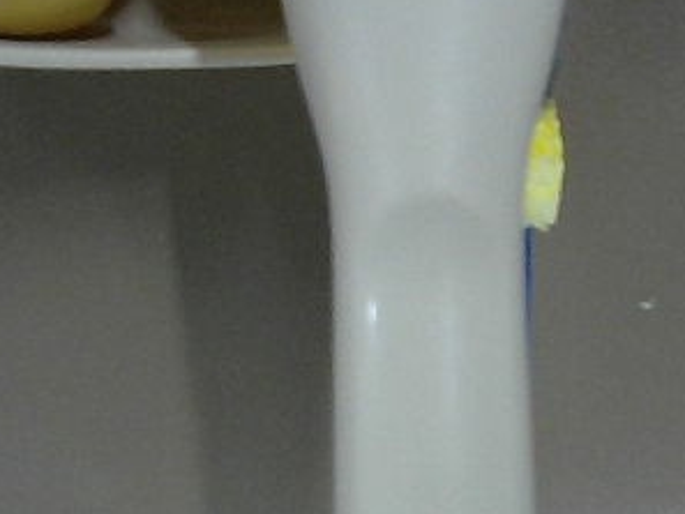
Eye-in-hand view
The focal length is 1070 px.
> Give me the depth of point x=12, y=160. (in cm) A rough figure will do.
About 23cm
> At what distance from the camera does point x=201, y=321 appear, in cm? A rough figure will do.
About 23cm
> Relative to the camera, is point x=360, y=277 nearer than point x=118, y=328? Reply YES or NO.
YES
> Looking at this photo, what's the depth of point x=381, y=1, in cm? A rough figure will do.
About 11cm
